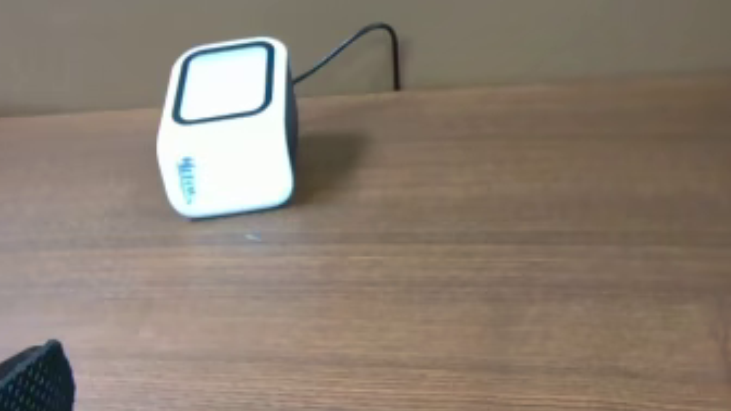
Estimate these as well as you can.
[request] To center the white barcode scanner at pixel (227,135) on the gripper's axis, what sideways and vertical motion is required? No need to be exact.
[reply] Left: 0.13 m, then down: 0.13 m.
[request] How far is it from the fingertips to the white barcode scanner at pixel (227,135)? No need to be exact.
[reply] 0.40 m.
